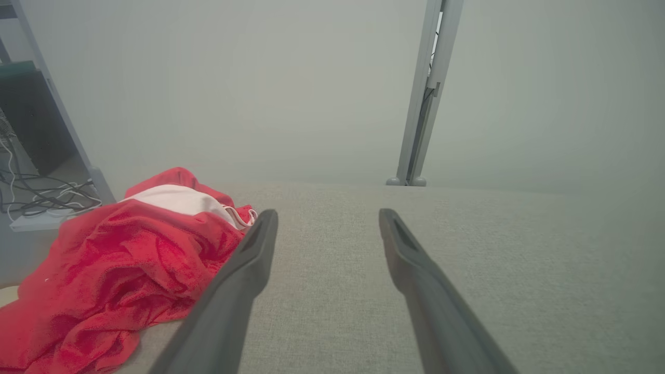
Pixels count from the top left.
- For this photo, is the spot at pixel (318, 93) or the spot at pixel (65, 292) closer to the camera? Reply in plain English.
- Between the spot at pixel (318, 93) and the spot at pixel (65, 292), the one more in the foreground is the spot at pixel (65, 292).
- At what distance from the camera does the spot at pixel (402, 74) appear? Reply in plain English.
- The picture puts the spot at pixel (402, 74) at a depth of 60.5 cm.
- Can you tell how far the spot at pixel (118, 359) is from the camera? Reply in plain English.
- The camera sees the spot at pixel (118, 359) at a depth of 19.6 cm.
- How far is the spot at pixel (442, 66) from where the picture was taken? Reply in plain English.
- The distance between the lens and the spot at pixel (442, 66) is 60.0 cm.
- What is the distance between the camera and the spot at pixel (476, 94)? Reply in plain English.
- Looking through the camera, the spot at pixel (476, 94) is about 62.5 cm away.
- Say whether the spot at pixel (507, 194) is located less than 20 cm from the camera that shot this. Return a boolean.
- False
